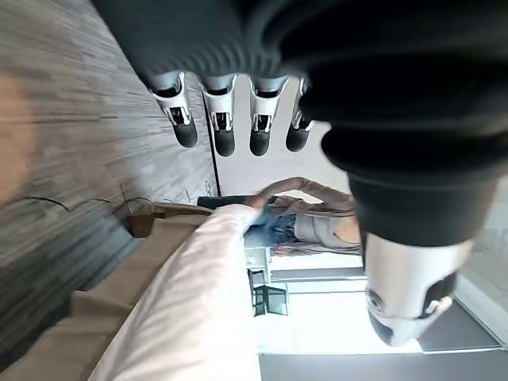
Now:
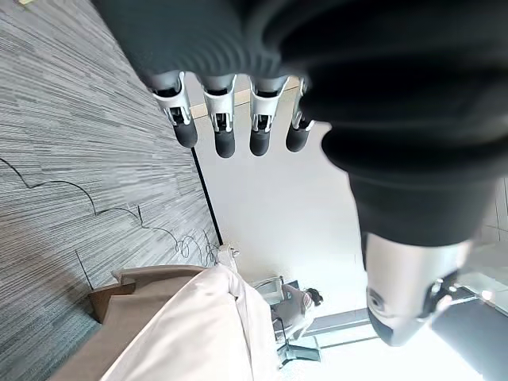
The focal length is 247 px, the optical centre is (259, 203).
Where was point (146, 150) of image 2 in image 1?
hidden
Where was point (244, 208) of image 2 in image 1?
[245, 165]
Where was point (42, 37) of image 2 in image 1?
out of view
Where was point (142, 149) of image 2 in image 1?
hidden
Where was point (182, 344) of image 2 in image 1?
[209, 249]
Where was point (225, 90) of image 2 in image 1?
on the gripper
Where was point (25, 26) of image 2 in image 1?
out of view
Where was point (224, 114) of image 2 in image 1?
on the gripper
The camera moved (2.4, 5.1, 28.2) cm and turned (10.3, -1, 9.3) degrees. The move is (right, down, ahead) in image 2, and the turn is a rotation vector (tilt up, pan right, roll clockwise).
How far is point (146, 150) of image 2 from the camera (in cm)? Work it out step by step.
Same point in image 1: hidden, so can't triangulate
Depth by eye ~ 155.5 cm
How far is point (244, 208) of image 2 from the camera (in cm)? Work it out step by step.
Same point in image 1: (245, 165)
Lens distortion: small
With the camera's turn undone = (245, 165) rotated by (-10.3, 1, -9.3) degrees = (247, 212)
Shift in y = 212 - 208 = 4 px, too small to triangulate
Depth by eye ~ 261.2 cm
